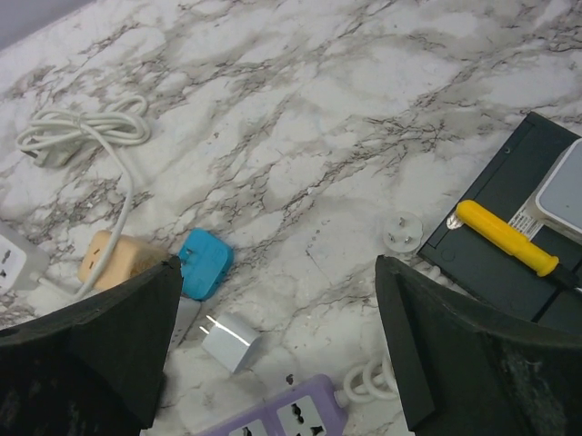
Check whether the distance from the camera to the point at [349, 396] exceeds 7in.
Yep
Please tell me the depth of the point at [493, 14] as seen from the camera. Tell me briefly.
14.2in from the camera.
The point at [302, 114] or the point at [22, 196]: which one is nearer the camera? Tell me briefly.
It looks like the point at [302, 114] is nearer.
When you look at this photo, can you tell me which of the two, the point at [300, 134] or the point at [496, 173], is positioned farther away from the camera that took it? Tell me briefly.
That would be the point at [300, 134].
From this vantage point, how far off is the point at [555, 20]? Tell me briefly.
The point at [555, 20] sits about 13.5in away.
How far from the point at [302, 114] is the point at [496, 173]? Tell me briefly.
It's about 7.9in.
